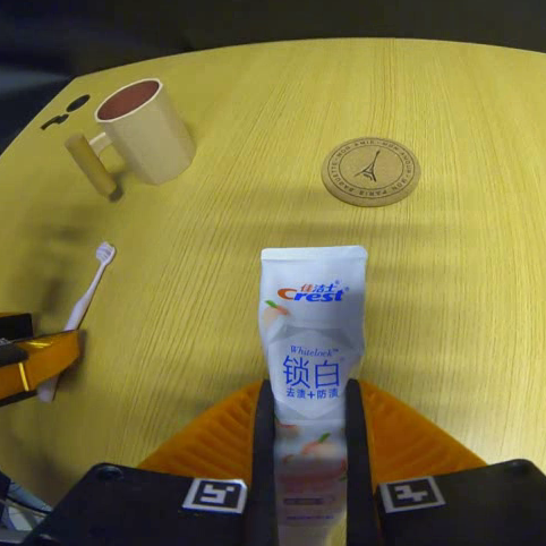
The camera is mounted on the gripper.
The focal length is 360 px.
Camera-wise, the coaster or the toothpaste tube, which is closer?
It's the toothpaste tube.

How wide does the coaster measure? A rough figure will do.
Approximately 92 mm.

